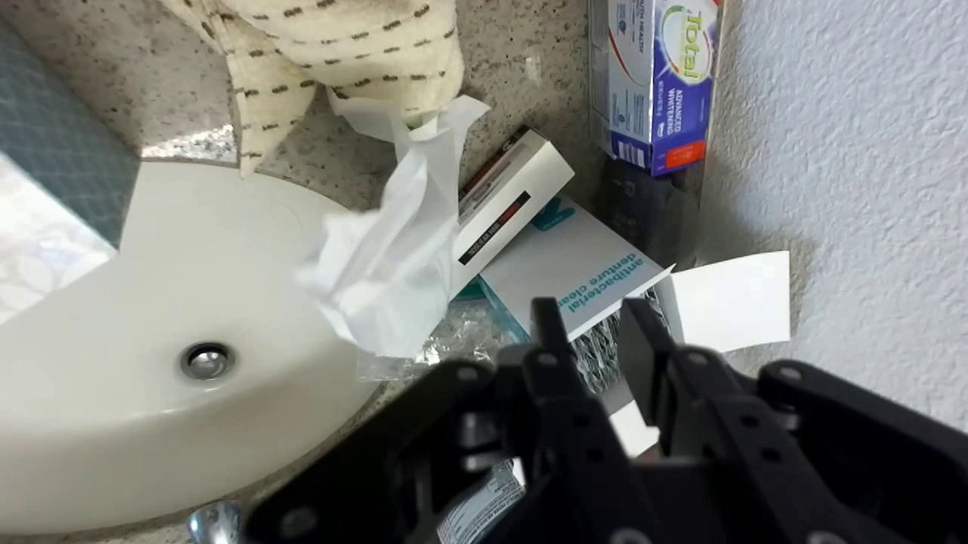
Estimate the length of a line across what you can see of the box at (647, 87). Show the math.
True size ≈ 9.4 cm
Opposite edges: (589, 87), (711, 87)
Apparent size = 711 − 589 = 122 px
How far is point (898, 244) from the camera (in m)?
0.317
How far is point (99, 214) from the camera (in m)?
0.260
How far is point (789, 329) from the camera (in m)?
0.416
